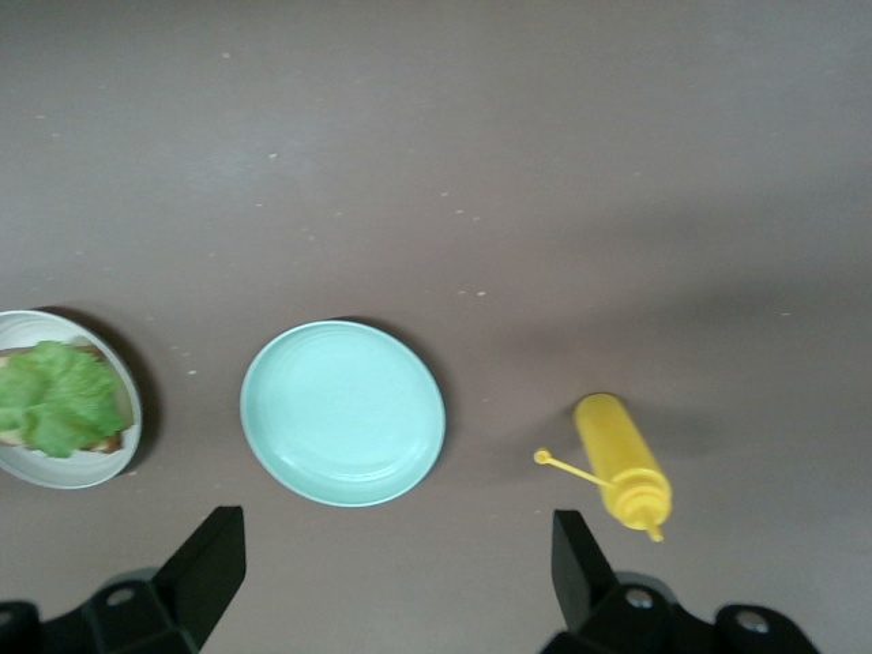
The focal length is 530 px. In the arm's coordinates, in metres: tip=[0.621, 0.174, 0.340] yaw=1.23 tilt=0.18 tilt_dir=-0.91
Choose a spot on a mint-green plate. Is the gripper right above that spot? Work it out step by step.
Mint-green plate: at (344, 409)
Going straight down, the gripper lands at: (459, 296)
Error right in the image ≈ -0.116 m
Error up in the image ≈ -0.116 m
Image right, in the arm's axes = (cos(yaw), sin(yaw)) = (cos(1.23), sin(1.23)) = (0.334, 0.942)
Image up, in the arm's axes = (-sin(yaw), cos(yaw)) = (-0.942, 0.334)
Move = error right × image right + error up × image up = -0.116 × (0.334, 0.942) + (-0.116) × (-0.942, 0.334) = (0.071, -0.148) m
Goal = tip + move = (0.621, 0.174) + (0.071, -0.148) = (0.692, 0.026) m
Distance to move = √(0.071² + (-0.148)²) = 0.164 m
Lined up (within 0.02 m)? 0.164 ≥ 0.02, so no
